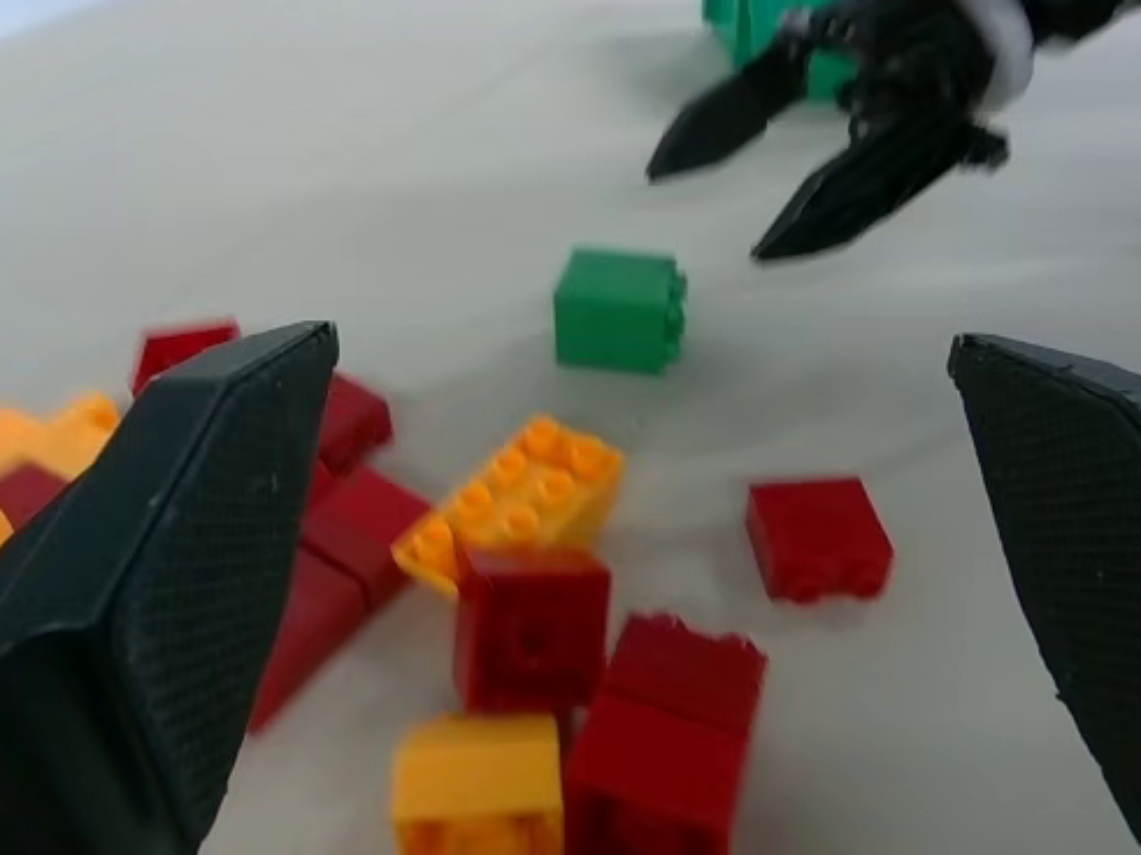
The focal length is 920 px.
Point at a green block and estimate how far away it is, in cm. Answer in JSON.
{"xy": [616, 298], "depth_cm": 30.1}
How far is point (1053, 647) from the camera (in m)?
0.082
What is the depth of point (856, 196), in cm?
28.4
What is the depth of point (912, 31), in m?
0.289
